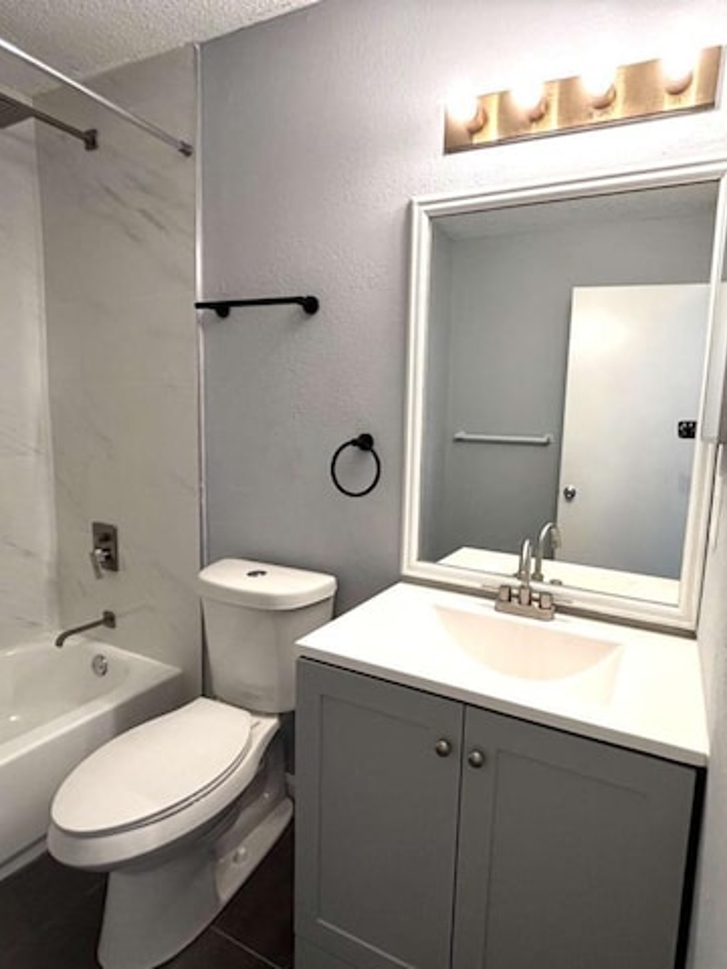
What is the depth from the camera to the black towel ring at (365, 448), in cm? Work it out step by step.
Edges: (360, 433), (360, 498)
Real size parallel to the image plane ~ 19.0 cm
Size in pixels = 498 - 433 = 65 px
Focal length ~ 550 px
Distance = focal length * real size / size in pixels = 550 * 19.0 / 65 = 160.8 cm
